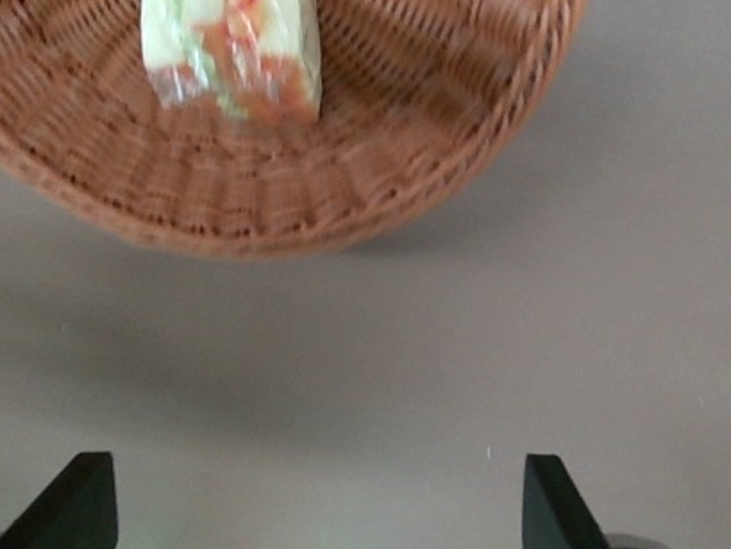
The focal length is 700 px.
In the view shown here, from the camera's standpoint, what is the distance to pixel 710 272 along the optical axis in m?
0.370

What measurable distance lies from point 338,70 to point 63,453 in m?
0.324

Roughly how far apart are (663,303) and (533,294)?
0.072 meters

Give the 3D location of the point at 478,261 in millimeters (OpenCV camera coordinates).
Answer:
(61, -7, 378)

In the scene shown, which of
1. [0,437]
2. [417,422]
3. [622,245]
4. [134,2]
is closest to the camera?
[134,2]

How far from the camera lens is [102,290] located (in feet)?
1.330

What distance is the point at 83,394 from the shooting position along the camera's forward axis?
44.5cm

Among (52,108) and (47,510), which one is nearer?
(47,510)

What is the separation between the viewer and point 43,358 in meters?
0.433

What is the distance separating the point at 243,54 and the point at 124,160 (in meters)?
0.142

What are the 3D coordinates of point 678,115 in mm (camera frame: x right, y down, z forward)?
(152, -77, 330)

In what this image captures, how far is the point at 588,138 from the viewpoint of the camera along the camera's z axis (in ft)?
1.113

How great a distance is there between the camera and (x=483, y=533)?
48.0cm

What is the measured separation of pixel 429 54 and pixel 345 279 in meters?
0.134

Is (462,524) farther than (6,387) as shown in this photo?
Yes

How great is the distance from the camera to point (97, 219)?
0.320 metres

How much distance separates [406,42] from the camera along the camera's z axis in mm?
312

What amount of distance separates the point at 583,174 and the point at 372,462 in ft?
0.751

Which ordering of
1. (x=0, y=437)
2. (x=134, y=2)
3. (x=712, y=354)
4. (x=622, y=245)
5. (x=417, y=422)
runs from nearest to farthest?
(x=134, y=2) → (x=622, y=245) → (x=712, y=354) → (x=417, y=422) → (x=0, y=437)

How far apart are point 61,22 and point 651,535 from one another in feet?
1.540

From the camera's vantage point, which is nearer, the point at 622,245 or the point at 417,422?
the point at 622,245

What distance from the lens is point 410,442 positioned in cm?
44.5

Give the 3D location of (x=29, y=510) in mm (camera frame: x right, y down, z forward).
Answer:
(-59, 42, 125)
